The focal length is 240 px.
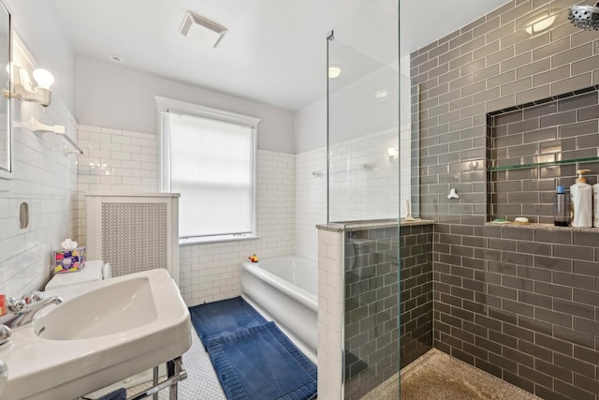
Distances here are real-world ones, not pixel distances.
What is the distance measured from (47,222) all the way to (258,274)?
177 cm

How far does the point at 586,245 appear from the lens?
1.40 metres

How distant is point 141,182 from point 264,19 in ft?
6.74

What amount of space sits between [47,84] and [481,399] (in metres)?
3.14

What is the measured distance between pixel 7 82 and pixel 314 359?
2403mm

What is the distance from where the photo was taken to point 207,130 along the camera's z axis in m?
3.05

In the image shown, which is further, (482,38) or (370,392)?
(482,38)

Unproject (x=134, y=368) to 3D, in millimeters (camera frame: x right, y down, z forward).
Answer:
(-485, 495, 713)

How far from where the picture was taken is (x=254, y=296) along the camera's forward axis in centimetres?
291

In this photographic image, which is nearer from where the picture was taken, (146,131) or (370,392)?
(370,392)

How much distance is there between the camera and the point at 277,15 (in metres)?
1.86

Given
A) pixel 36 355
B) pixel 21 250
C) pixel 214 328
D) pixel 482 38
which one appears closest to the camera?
pixel 36 355

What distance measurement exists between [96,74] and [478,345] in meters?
4.19

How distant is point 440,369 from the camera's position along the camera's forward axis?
73.2 inches

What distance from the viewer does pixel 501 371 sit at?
67.7 inches

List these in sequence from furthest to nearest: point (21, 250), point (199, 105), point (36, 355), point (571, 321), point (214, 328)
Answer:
1. point (199, 105)
2. point (214, 328)
3. point (571, 321)
4. point (21, 250)
5. point (36, 355)

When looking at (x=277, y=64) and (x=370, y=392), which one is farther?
(x=277, y=64)

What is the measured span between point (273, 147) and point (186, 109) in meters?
1.23

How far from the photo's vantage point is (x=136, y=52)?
7.66 ft

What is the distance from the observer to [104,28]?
202cm

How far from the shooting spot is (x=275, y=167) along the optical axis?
11.8 feet

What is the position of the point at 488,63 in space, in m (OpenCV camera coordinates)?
(1.40, -1.01, 1.80)

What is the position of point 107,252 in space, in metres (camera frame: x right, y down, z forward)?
(-1.71, 0.47, 2.16)
